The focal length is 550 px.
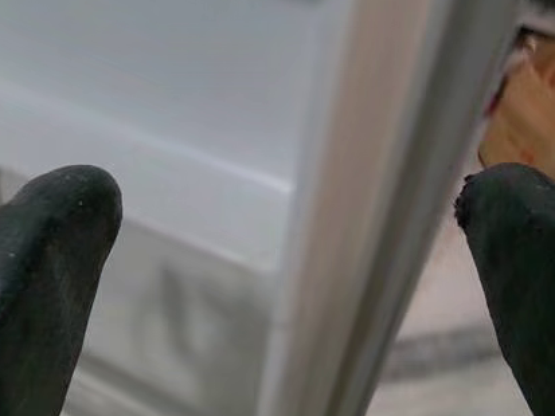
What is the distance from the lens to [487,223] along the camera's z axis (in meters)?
0.100

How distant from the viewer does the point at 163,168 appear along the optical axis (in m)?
0.318

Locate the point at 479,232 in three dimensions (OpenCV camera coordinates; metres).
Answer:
(0.037, 0.004, 0.103)

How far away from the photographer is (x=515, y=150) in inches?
52.14

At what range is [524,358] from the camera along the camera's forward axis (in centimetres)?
8.8

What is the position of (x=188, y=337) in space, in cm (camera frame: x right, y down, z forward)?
(-7.4, 10.7, 45.9)

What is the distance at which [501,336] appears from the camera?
3.76 inches

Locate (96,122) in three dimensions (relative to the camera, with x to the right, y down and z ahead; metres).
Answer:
(-0.117, -0.055, 0.343)

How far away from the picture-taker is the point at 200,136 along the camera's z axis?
0.314 m

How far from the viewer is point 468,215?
0.108 metres

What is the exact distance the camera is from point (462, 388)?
0.941m

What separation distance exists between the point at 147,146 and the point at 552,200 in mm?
276

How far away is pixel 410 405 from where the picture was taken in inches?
36.13

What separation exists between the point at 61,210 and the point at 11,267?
0.048ft

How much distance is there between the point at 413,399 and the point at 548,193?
912 mm
